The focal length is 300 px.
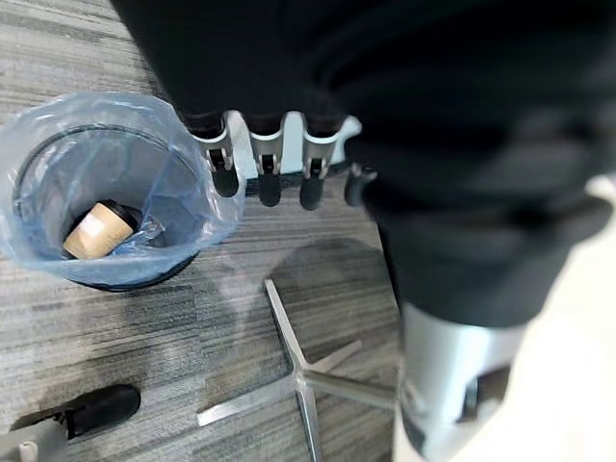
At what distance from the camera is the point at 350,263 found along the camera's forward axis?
82.9 centimetres

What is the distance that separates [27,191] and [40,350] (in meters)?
0.30

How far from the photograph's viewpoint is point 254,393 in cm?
63.7

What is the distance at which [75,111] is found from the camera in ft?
1.20

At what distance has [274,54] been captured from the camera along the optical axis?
2.52 inches

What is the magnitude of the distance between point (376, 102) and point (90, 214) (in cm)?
55.3

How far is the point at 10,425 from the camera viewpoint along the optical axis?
0.46 meters

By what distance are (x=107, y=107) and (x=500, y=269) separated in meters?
0.47

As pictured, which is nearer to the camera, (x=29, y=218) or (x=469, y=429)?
(x=469, y=429)

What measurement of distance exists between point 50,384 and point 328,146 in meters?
0.62

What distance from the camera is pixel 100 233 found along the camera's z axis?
1.552ft

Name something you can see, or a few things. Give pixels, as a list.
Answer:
- small bin (58, 144)

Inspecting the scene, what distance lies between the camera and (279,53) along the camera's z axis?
0.06 meters

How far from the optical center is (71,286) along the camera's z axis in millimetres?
531

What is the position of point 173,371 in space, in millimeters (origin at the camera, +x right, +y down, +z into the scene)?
(-271, 236, 579)

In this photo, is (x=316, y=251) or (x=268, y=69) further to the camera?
(x=316, y=251)

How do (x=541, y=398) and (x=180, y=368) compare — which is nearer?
(x=541, y=398)

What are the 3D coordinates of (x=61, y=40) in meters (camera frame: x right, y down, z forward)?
(-0.492, -0.403, 0.577)
